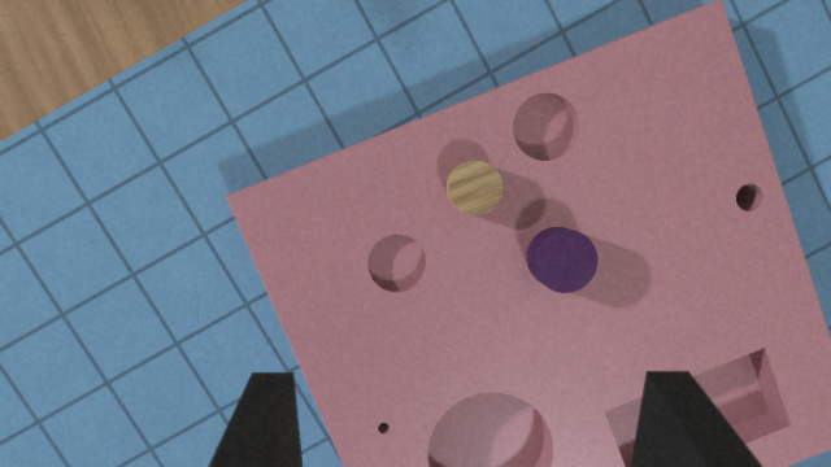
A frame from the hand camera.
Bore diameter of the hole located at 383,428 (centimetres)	0.4
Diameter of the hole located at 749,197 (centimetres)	1.1
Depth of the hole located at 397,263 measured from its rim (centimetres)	0.5
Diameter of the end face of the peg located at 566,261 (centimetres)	2.3
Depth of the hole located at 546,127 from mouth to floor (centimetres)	0.7
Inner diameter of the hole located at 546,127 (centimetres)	2.5
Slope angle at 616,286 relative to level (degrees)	0
